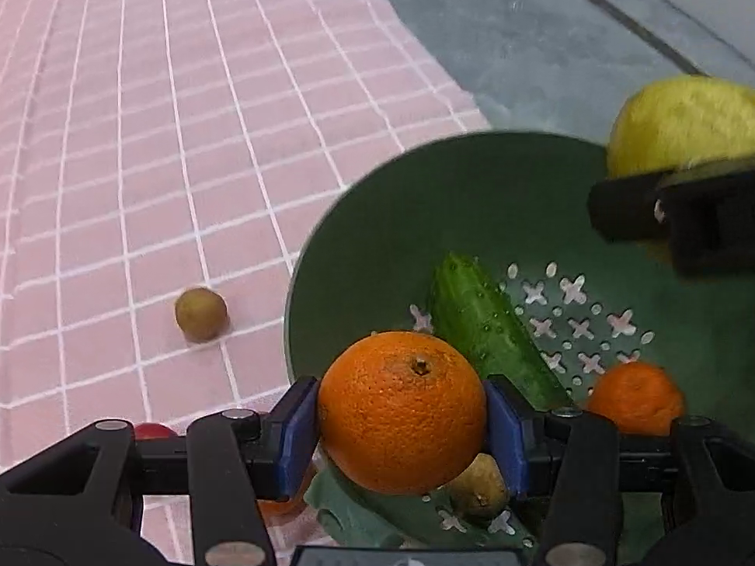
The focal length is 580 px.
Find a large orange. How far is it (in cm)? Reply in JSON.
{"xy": [403, 411], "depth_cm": 12.6}
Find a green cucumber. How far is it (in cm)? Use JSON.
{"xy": [495, 331], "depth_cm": 24.4}
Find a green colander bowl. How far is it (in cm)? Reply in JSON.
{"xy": [374, 215], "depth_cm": 25.3}
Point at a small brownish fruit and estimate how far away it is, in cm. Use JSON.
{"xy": [481, 484], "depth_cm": 21.9}
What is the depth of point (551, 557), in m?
0.061
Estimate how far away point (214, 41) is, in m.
0.477
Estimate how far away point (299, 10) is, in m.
0.510
